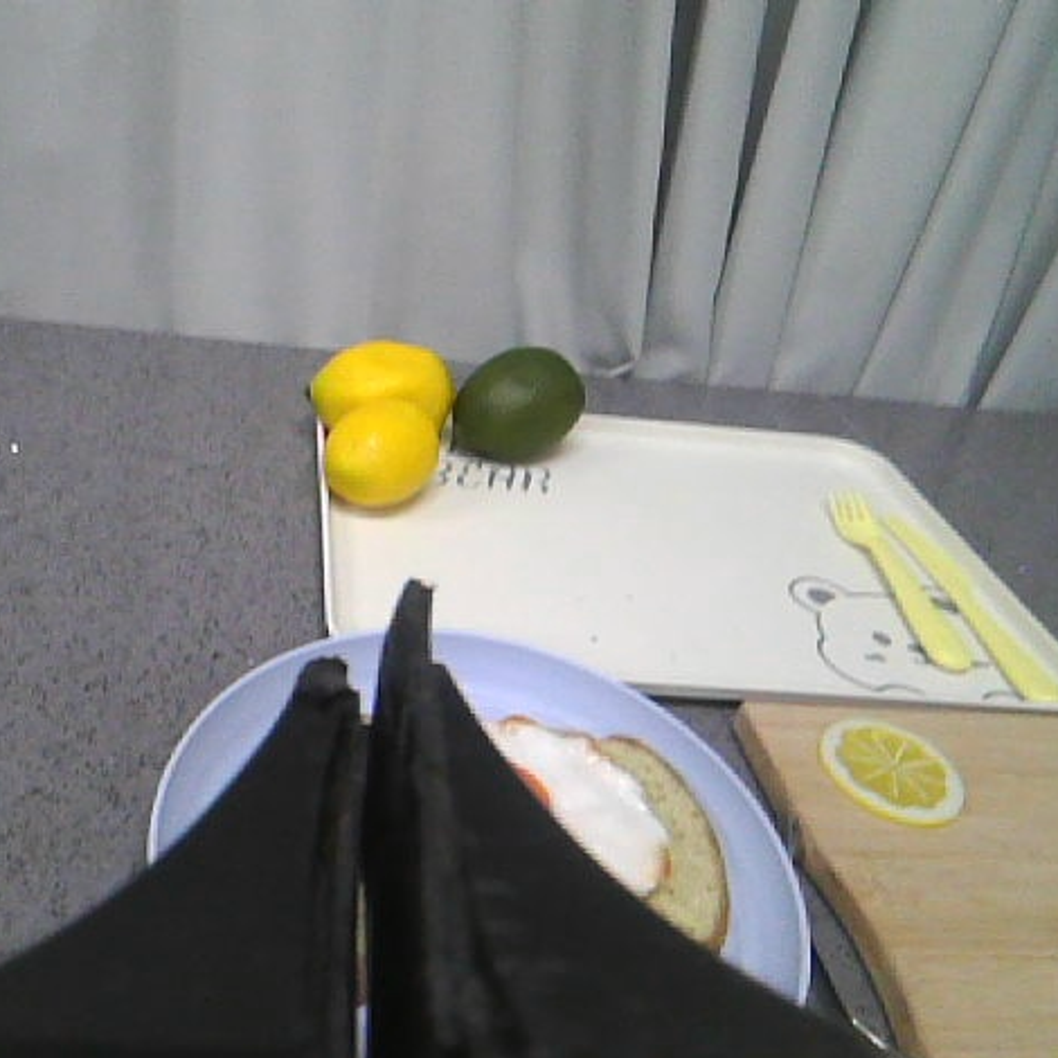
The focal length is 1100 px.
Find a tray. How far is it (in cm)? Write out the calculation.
Location: (667, 552)
Endpoints: (323, 527), (1007, 588)
Span in the image = sqrt((1007 - 323)^2 + (588 - 527)^2) = 687 px
True span: about 37.8 cm
Depth = focal length * true span / span in the image = 1100 * 37.8 / 687 = 60.5 cm
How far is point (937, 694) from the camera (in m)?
0.537
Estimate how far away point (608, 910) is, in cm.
7.3
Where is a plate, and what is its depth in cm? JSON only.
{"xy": [507, 676], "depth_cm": 47.5}
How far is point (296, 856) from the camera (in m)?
0.078
